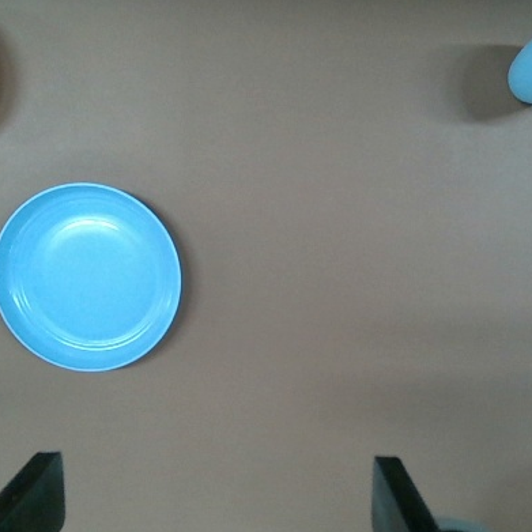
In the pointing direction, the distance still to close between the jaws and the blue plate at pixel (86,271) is 40.8 centimetres.
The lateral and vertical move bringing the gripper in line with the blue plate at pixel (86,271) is 17.0 centimetres to the left and 1.9 centimetres up.
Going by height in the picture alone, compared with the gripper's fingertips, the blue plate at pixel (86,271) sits higher.
